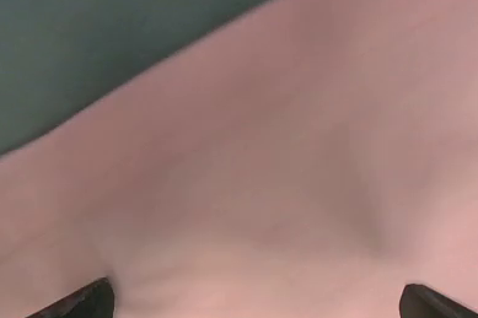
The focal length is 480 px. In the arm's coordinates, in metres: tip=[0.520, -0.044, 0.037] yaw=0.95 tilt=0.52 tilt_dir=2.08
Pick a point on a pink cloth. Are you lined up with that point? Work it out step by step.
Pink cloth: at (438, 117)
Where the gripper would land: (252, 271)
Error right in the picture ≈ 0.058 m
Error up in the picture ≈ 0.049 m
Picture right, in the arm's axes = (cos(yaw), sin(yaw)) = (cos(0.95), sin(0.95)) = (0.582, 0.813)
Picture up, in the arm's axes = (-sin(yaw), cos(yaw)) = (-0.813, 0.582)
Move = error right × picture right + error up × picture up = 0.058 × (0.582, 0.813) + 0.049 × (-0.813, 0.582) = (-0.006, 0.076) m
New position = tip + move = (0.520, -0.044) + (-0.006, 0.076) = (0.514, 0.032) m
Length of the move = √((-0.006)² + 0.076²) = 0.076 m
Lined up (within 0.02 m)? 0.076 ≥ 0.02, so no
